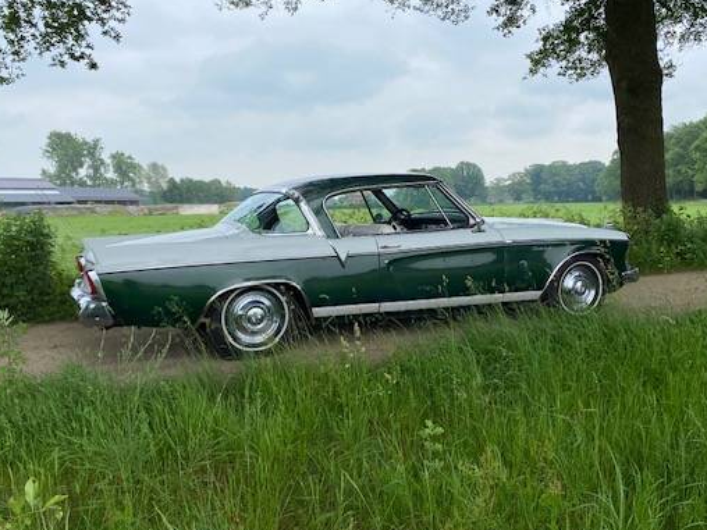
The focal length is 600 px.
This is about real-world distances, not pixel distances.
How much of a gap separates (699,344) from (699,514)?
1891 millimetres

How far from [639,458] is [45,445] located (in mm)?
2691

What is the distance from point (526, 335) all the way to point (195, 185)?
19333 millimetres

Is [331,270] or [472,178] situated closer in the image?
[331,270]

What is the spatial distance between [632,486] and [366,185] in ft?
11.0

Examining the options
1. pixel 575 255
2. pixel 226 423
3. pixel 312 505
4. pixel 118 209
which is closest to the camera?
pixel 312 505

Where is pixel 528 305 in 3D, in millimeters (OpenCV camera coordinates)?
(1581, 367, 5395)

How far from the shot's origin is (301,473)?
102 inches

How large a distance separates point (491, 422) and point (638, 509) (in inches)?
33.6

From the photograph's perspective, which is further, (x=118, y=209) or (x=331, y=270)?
(x=118, y=209)

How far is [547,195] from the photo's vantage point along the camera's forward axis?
19979 mm

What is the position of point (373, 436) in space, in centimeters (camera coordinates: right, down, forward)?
(10, 84, 290)

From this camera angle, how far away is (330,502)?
7.89ft

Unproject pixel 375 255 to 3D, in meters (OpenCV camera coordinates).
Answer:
(0.17, -0.08, 4.78)

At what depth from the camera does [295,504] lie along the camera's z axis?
7.94ft

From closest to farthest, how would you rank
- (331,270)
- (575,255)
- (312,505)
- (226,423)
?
1. (312,505)
2. (226,423)
3. (331,270)
4. (575,255)

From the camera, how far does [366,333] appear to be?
525 centimetres

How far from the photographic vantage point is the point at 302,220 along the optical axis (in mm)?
4809

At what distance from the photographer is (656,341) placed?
3.82 m

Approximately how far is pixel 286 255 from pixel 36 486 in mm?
2750

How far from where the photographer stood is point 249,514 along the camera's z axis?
225cm

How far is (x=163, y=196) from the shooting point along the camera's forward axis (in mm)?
25217

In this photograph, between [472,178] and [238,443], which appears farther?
[472,178]
